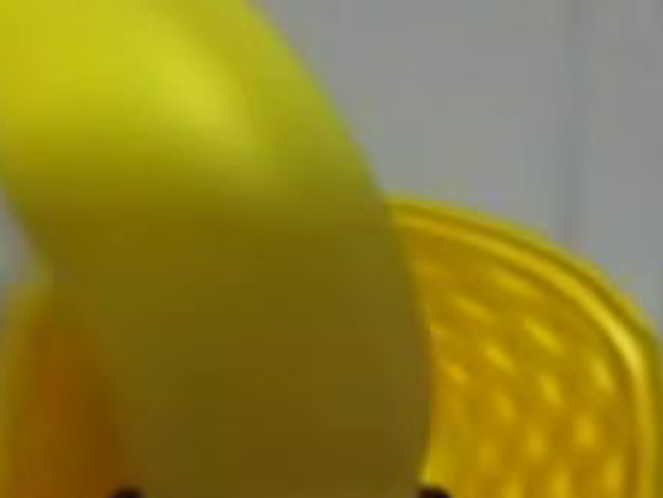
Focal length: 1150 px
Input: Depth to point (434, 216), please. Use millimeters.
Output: The depth is 302 mm.
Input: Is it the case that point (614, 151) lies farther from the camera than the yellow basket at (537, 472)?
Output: yes
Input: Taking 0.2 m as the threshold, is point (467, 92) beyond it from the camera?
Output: yes
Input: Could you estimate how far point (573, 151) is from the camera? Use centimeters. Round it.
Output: Looks like 43 cm.
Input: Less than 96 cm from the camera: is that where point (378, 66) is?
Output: yes
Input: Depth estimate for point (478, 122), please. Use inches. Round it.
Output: I'd estimate 17 in.
